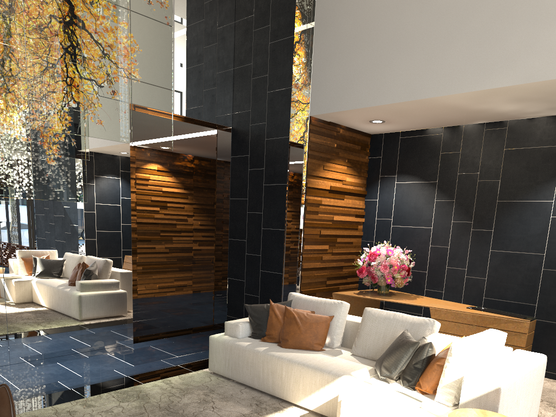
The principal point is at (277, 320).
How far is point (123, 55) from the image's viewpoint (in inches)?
166

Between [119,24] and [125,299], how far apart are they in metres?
2.85

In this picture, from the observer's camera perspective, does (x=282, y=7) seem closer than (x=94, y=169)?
No

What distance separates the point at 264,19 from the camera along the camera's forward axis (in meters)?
5.75

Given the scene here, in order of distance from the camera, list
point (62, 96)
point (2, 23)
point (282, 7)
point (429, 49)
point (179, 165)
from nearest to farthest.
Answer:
point (2, 23) < point (62, 96) < point (429, 49) < point (282, 7) < point (179, 165)

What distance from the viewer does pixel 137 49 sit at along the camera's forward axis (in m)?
4.29

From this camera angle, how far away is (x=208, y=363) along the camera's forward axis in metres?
5.20

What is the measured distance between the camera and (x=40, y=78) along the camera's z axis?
375 centimetres

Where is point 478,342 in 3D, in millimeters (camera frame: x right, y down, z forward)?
(1327, 145, 3104)

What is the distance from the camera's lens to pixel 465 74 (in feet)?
13.9

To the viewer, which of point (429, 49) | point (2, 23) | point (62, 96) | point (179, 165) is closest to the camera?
point (2, 23)

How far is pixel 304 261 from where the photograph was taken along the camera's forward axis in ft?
19.2

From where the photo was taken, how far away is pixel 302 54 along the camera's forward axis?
5.42m

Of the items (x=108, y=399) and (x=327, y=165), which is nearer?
(x=108, y=399)

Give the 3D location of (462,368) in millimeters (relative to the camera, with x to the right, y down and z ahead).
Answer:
(1199, 311, 3036)

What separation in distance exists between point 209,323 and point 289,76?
11.7 feet

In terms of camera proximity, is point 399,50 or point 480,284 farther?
point 480,284

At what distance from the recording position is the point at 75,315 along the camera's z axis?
17.2 feet

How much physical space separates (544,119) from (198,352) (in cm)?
459

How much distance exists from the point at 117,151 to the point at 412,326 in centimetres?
377

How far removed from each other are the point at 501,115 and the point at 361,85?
1.54 metres

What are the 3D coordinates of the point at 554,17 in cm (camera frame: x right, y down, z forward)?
(219, -241, 372)

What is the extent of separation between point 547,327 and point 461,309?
3.40ft
